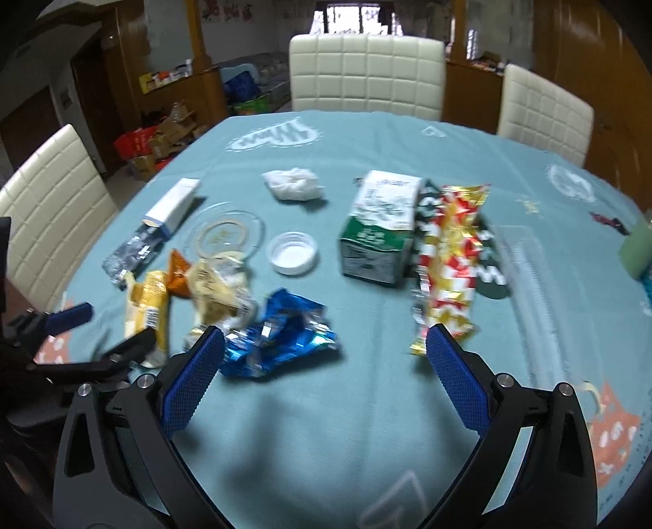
Which of pixel [434, 250] and pixel [256, 106] is at the greater distance from the camera? Reply in plain English.
Answer:
Comparing pixel [434, 250] with pixel [256, 106], the object at greater depth is pixel [256, 106].
I'm trying to tell which is farther from the camera, pixel [208, 165] or pixel [497, 287]. Reply in plain English.
Answer:
Ranking pixel [208, 165] and pixel [497, 287] by depth, the farther comes out as pixel [208, 165].
Is the camera closer to pixel [352, 319] than to pixel [297, 420]? Write 1 for yes and 0 for no.
Answer:
0
Depth of pixel [182, 447] from the viewer? Reply in plain English.
Answer:
Pixel [182, 447] lies at roughly 112 mm from the camera.
